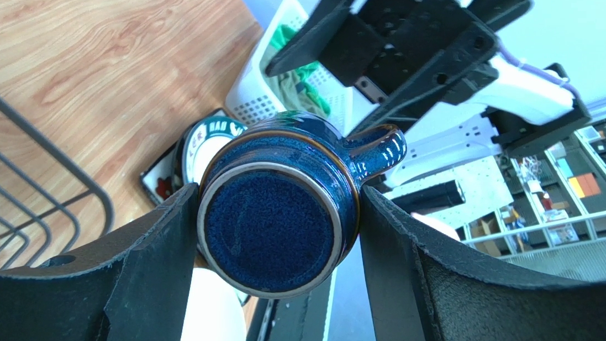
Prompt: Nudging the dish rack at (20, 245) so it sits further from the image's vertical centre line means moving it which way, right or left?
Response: left

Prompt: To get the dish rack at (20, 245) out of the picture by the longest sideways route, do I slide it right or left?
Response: right

